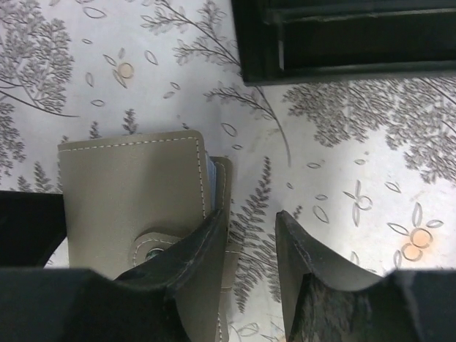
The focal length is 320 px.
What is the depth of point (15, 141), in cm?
16.3
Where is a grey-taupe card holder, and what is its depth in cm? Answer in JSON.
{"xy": [140, 192], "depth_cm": 13.6}
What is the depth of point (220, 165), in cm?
15.2
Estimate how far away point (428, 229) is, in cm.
14.8
